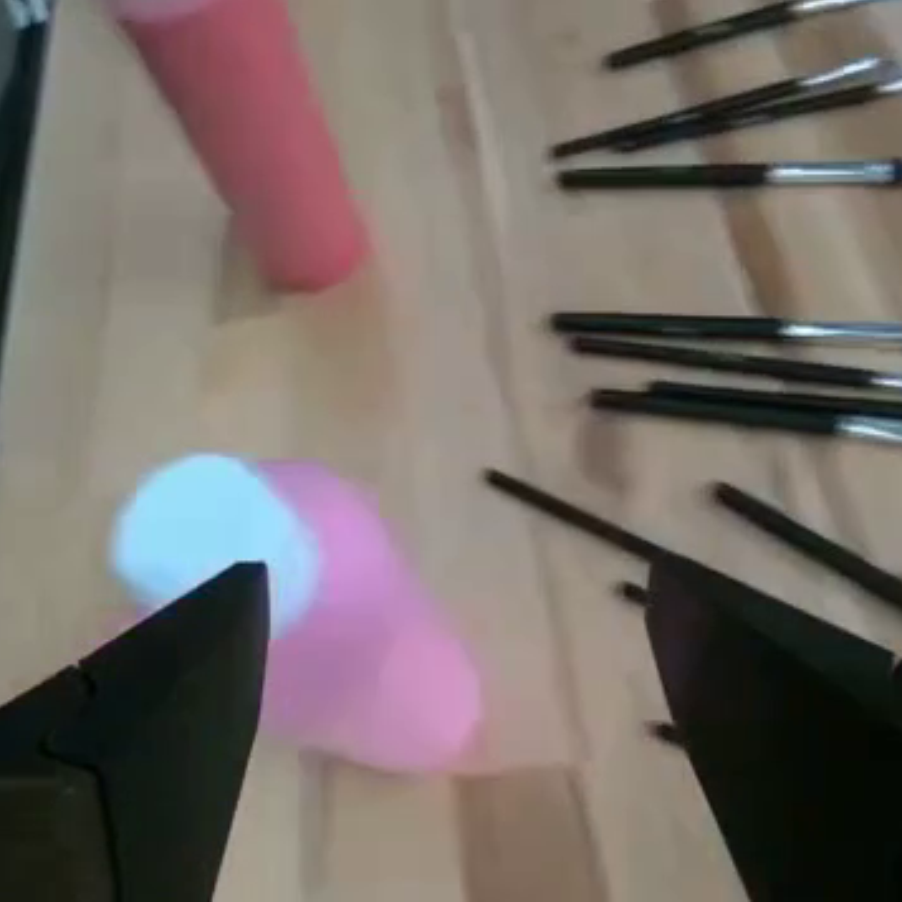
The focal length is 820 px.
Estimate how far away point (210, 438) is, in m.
0.330
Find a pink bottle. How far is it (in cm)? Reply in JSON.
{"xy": [213, 39], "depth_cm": 24.1}
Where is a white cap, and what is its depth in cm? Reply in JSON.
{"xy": [208, 519], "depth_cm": 14.5}
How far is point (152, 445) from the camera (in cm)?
33.5
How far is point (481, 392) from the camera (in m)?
0.312
